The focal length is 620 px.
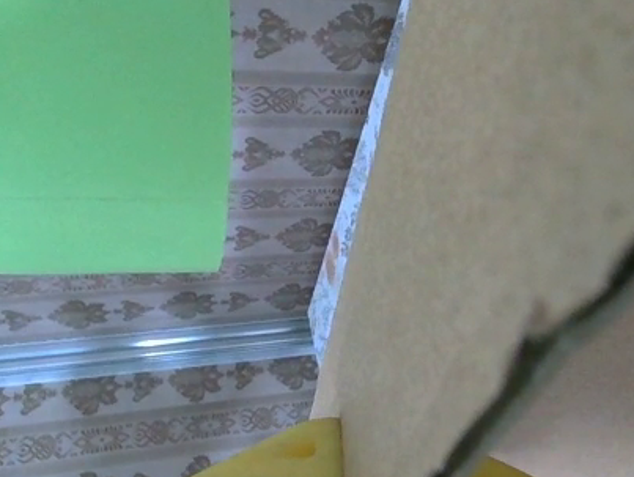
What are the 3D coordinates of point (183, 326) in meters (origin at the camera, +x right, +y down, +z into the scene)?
(-0.183, 0.120, 0.855)

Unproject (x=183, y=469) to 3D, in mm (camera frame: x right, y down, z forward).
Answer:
(-166, 288, 784)

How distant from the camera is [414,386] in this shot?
0.06 metres

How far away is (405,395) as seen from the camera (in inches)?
2.48

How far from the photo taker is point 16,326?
0.78 m

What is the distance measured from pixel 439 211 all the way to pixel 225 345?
33.01 inches

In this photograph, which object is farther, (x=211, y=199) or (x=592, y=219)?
(x=211, y=199)

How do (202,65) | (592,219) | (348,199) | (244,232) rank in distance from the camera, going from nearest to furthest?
(592,219) < (202,65) < (348,199) < (244,232)

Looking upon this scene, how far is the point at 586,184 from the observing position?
0.130ft

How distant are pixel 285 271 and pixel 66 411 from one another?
0.33m

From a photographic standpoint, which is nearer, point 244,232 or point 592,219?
point 592,219

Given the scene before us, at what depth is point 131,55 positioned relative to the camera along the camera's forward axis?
0.344 ft

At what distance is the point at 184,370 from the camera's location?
85.9 cm

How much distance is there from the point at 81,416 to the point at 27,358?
103 millimetres

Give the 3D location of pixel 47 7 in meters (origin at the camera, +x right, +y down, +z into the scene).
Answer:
(-0.045, -0.039, 0.103)

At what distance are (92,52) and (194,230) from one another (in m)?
0.04

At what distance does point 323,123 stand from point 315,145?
30mm

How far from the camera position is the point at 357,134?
60.6 centimetres

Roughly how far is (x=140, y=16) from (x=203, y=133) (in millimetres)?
23

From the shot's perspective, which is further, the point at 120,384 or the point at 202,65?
the point at 120,384

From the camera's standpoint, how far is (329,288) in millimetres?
729

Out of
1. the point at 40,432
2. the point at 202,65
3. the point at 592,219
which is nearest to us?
the point at 592,219

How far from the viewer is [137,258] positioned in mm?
126
